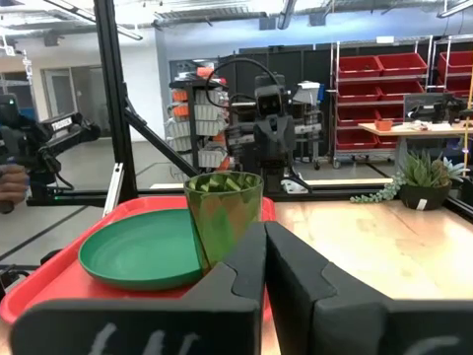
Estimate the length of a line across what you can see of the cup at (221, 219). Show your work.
Real span ≈ 7.3 cm
Edge pixels: (192, 226), (260, 212)
Span in pixels = √((260 − 192)² + (226 − 212)²) = 69 px
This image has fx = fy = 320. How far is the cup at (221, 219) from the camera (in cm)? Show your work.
Distance from the camera = focal length × real span / span in pixels = 320 × 7.3 / 69 = 33.9 cm
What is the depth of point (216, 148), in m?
2.975
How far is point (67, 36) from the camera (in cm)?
501.3
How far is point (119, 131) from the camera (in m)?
0.748
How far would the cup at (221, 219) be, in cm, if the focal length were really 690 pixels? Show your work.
Distance from the camera = focal length × real span / span in pixels = 690 × 7.3 / 69 = 73.0 cm
